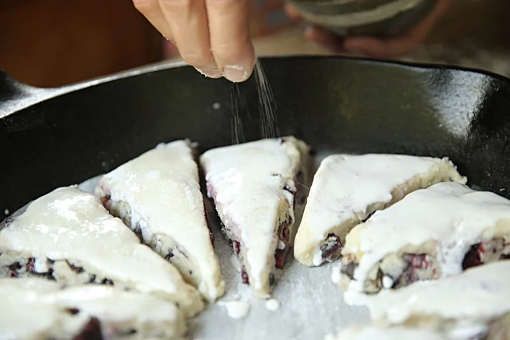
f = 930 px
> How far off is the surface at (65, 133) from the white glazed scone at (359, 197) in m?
roughly 0.180 m
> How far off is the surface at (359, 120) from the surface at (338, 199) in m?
roughly 0.088 m
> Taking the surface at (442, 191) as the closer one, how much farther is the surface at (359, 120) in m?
roughly 0.077 m
